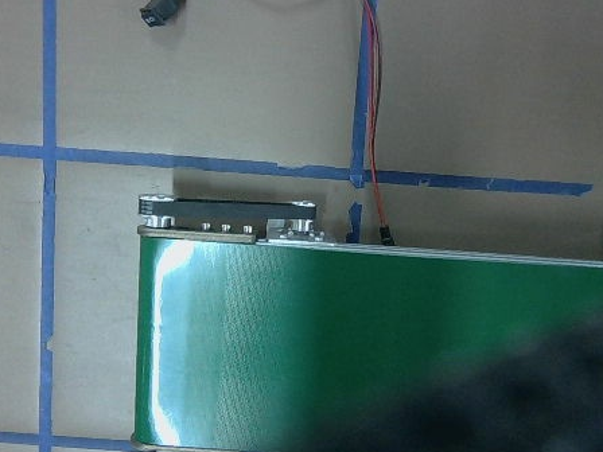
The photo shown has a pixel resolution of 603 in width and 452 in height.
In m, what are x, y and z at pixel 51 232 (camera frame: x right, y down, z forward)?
(-0.198, 0.005, 0.493)

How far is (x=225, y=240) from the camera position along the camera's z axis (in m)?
0.424

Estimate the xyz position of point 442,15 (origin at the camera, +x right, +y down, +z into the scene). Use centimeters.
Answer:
(10.6, -15.9, 47.6)

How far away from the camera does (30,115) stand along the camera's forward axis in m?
0.481

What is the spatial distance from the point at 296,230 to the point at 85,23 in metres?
0.224

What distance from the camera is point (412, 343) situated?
0.431m

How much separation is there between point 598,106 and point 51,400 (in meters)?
0.497

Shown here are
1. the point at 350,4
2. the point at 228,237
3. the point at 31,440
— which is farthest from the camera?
the point at 31,440

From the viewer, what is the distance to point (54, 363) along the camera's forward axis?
50.7 centimetres

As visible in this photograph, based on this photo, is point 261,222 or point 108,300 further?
point 108,300

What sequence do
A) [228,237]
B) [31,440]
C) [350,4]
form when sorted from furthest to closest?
[31,440] > [350,4] > [228,237]

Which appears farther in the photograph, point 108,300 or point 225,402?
point 108,300

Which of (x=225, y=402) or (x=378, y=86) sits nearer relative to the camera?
(x=225, y=402)

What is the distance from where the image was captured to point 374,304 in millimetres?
429

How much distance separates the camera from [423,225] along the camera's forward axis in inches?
19.55

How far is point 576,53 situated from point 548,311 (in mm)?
202

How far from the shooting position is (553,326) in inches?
16.99

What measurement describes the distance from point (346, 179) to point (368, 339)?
130mm

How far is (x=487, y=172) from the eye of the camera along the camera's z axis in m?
0.493

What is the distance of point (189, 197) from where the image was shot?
49.1 cm

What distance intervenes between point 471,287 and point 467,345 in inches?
1.60

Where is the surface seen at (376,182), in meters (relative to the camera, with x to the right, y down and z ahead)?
(0.058, -0.034, 0.488)

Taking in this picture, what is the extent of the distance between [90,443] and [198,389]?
0.485 ft
